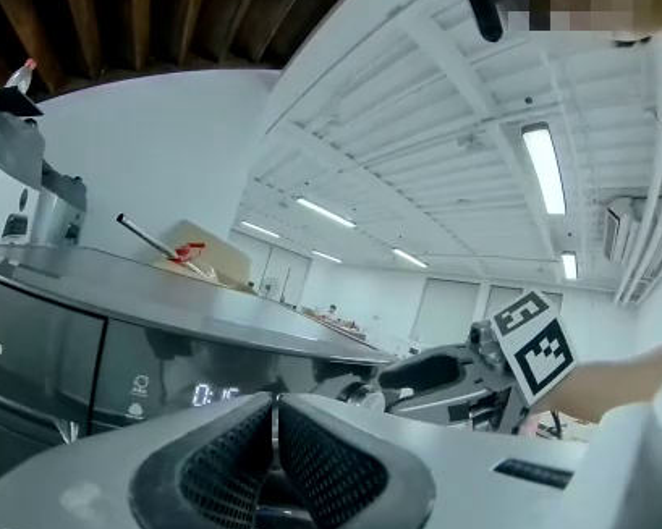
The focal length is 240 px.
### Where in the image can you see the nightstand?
no nightstand in view

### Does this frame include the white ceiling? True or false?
true

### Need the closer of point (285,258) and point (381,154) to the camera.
point (381,154)

